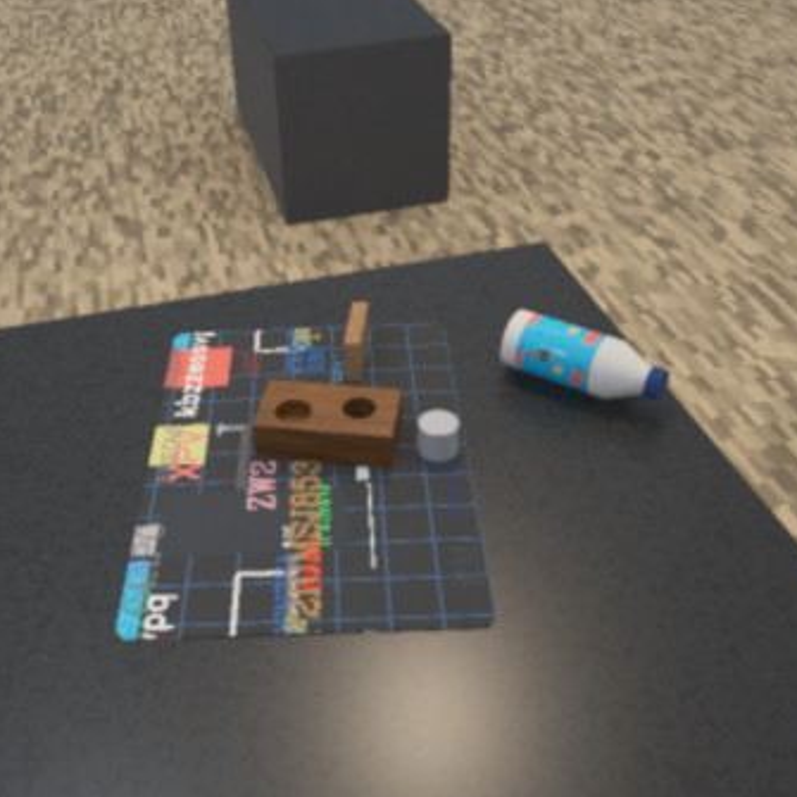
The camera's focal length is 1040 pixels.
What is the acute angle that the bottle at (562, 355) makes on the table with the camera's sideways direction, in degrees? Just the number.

32

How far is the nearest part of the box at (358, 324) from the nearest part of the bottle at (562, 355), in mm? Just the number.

132

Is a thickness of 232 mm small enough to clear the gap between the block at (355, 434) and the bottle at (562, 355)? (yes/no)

no

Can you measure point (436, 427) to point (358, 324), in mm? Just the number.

157

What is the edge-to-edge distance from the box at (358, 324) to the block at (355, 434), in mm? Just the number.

56

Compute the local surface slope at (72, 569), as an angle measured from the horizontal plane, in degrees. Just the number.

0

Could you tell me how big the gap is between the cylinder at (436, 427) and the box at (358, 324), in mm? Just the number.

105

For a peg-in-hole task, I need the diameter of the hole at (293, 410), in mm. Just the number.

33

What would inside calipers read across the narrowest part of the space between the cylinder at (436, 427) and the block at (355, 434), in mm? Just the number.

18

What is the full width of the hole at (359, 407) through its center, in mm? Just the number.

31

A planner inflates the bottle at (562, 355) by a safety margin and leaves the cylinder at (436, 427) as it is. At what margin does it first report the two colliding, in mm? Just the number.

110

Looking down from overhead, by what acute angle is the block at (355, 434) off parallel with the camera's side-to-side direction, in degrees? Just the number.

8

